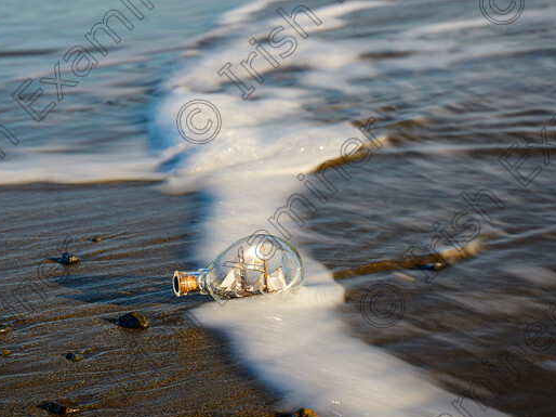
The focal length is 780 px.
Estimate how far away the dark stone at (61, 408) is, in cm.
252.9
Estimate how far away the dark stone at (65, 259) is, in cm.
355.3
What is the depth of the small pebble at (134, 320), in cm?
301.0
